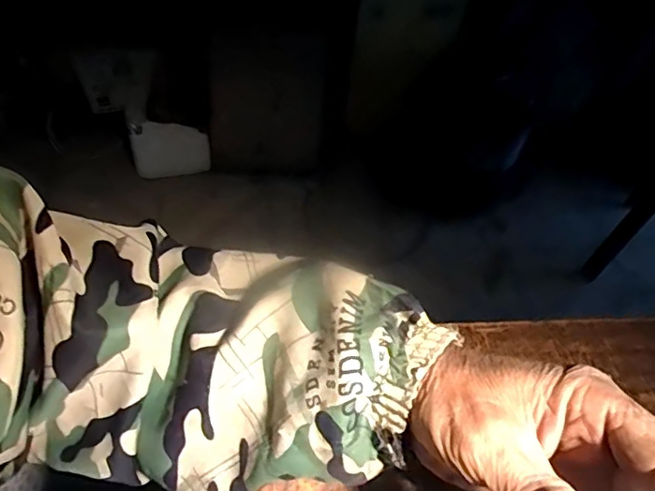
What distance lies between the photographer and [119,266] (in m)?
0.321

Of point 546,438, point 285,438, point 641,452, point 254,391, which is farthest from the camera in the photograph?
point 254,391

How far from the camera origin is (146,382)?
30.8cm

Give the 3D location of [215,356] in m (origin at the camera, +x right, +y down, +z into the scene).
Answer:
(-0.057, 0.057, 0.291)

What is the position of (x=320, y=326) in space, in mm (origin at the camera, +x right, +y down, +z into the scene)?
(-3, 40, 284)

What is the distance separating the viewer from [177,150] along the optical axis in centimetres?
153.4

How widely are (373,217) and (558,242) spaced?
1.749 feet

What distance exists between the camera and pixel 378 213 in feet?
5.585

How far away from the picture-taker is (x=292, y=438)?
274mm

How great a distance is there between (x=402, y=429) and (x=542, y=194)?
63.52 inches

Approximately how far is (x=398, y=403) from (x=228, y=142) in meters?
1.354

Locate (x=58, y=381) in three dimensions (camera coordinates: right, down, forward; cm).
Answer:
(-14.0, 7.1, 29.0)

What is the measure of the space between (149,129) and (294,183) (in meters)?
0.459

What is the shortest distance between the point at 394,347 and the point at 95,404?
17.7 cm

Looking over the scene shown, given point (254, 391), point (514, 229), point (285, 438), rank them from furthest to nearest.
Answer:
point (514, 229), point (254, 391), point (285, 438)

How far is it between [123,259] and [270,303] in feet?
0.309

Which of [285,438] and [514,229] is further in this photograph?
[514,229]

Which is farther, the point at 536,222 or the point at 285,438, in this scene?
the point at 536,222

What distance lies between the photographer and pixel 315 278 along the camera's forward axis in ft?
0.968

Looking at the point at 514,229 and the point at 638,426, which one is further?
the point at 514,229

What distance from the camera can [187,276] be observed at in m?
0.324

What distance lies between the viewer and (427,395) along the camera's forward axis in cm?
25.6

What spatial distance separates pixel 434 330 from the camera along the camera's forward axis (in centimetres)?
28.4
